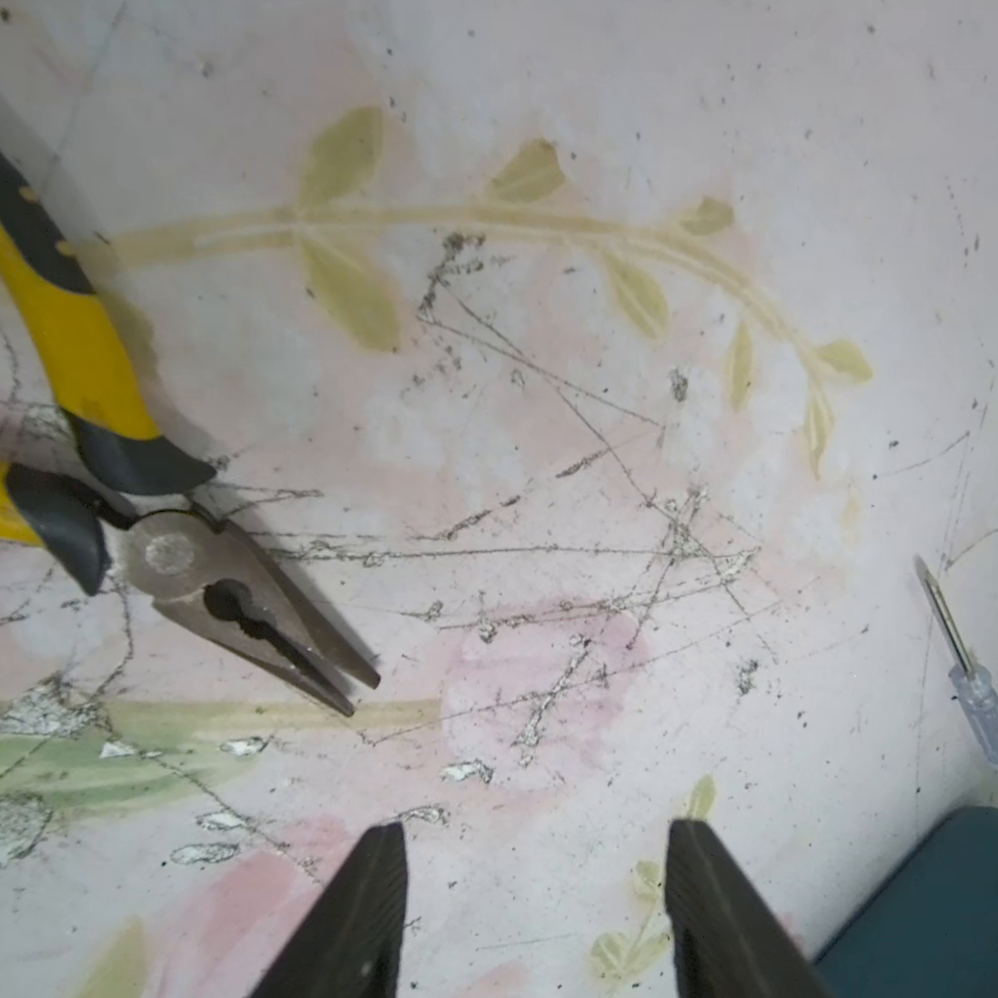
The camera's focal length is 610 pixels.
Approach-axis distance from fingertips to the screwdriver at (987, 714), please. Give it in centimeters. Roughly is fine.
Approximately 17 cm.
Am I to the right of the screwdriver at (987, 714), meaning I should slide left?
Nope
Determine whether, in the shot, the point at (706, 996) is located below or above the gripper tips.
Below.
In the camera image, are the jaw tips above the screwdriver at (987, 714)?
Nope.
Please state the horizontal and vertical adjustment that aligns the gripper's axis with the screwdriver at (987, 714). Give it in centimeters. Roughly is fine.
Right 23 cm / down 13 cm.
